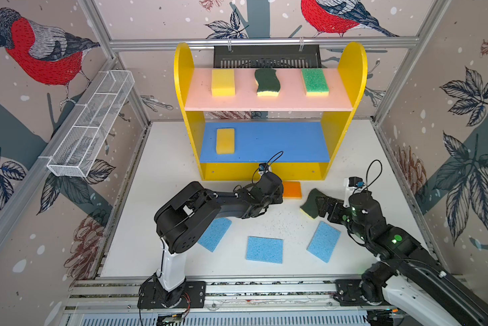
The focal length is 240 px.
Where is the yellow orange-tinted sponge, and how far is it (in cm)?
(225, 137), 94.6 cm
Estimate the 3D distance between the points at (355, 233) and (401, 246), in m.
0.114
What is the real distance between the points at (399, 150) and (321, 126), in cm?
40.0
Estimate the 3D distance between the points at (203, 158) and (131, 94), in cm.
51.0
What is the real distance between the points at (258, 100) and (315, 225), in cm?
50.6
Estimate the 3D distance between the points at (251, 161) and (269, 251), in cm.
31.4
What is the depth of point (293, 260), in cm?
80.9
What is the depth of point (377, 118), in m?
1.246
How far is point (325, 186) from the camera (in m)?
0.995
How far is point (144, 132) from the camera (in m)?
1.250
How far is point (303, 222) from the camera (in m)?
0.899
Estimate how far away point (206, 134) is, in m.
0.982
